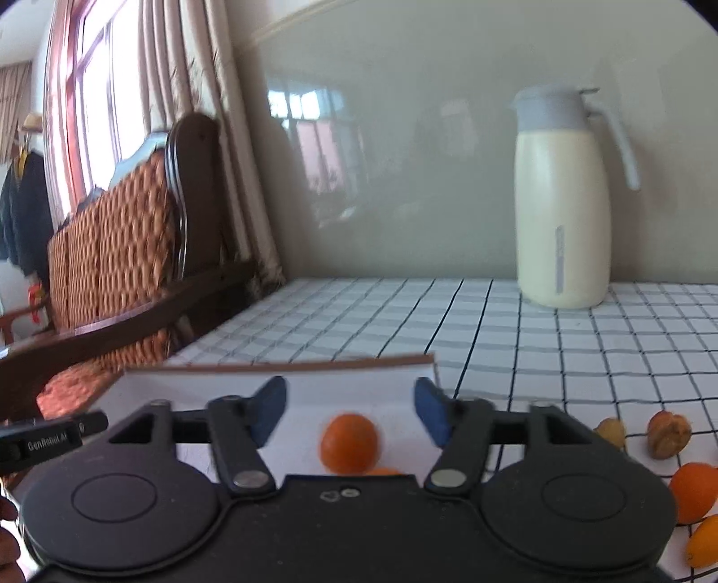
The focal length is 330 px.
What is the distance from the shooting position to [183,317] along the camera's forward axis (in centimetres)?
55.9

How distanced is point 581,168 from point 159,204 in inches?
27.90

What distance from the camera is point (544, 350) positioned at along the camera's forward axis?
0.296m

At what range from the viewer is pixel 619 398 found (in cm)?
20.3

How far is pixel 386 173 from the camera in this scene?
1.791 feet

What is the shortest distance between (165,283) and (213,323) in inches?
4.91

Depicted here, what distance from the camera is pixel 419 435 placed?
228mm

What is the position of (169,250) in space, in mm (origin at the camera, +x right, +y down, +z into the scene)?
(-358, -108, 579)

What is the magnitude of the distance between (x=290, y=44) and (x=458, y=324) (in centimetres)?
61.6

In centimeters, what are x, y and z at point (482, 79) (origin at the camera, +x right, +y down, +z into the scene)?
(20.0, -35.0, 40.4)

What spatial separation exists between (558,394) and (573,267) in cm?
17.6

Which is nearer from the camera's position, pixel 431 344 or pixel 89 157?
pixel 431 344

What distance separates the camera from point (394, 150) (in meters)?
0.522

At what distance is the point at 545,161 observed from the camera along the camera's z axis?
1.022ft

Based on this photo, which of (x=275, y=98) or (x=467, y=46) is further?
(x=275, y=98)

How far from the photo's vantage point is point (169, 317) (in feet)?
1.601

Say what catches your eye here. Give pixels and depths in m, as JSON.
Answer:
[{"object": "cream thermos jug", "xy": [561, 202], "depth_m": 0.315}, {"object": "tray", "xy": [359, 381], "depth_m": 0.262}, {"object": "orange", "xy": [349, 443], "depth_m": 0.189}]
